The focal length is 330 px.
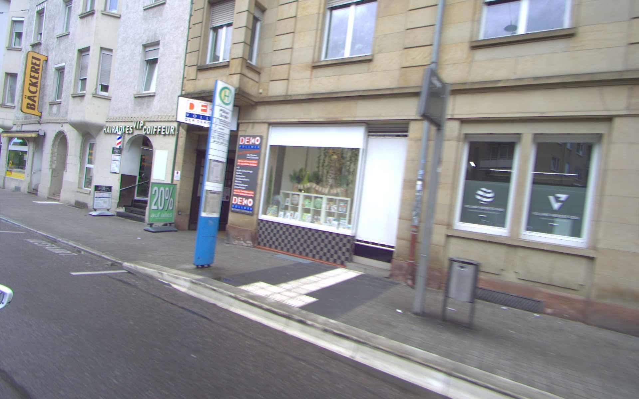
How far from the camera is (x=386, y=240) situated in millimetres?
7515

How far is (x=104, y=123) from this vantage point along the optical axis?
13529 millimetres

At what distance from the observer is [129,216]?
40.4 feet

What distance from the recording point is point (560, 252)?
222 inches

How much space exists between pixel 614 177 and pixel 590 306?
2049 millimetres

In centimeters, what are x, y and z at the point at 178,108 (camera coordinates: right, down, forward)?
(-491, -329, 1129)

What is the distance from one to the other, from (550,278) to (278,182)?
7.87m

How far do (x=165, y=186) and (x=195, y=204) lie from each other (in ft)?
4.22

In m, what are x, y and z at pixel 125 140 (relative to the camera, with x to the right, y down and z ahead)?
(-7.62, -2.54, 12.78)

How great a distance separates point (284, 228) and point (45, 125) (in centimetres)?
1589

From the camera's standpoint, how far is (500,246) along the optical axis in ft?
20.1

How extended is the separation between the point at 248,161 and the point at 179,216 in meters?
3.57

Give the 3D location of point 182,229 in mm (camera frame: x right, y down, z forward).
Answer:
(-4737, 709, 11257)

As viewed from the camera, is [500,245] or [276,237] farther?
[276,237]

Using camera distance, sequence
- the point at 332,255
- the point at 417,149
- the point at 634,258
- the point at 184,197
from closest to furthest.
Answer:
1. the point at 634,258
2. the point at 417,149
3. the point at 332,255
4. the point at 184,197

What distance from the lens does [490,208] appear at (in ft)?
21.4

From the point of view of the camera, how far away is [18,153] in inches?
779

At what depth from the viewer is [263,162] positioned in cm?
918

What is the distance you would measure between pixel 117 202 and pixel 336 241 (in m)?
9.77

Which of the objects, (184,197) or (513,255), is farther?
(184,197)

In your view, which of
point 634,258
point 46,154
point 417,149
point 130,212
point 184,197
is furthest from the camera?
point 46,154

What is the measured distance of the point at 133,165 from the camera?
13.2m

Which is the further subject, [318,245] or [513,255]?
[318,245]
